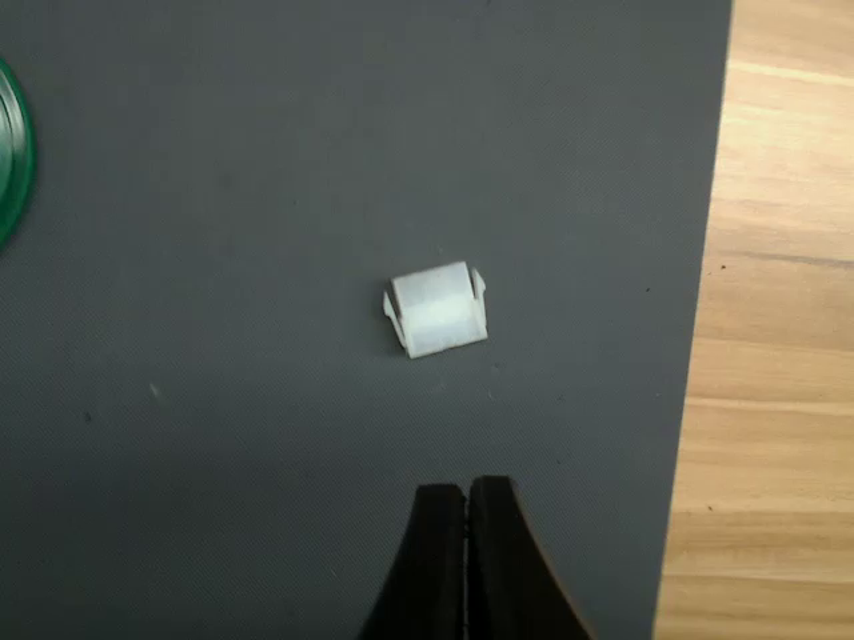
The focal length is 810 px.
Question: Is the small white terminal's width bigger than 5 centimetres? Write 1 for yes and 0 for no.
Answer: 0

Question: How far back from the lens is the small white terminal, in centimeters?
Answer: 24.1 centimetres

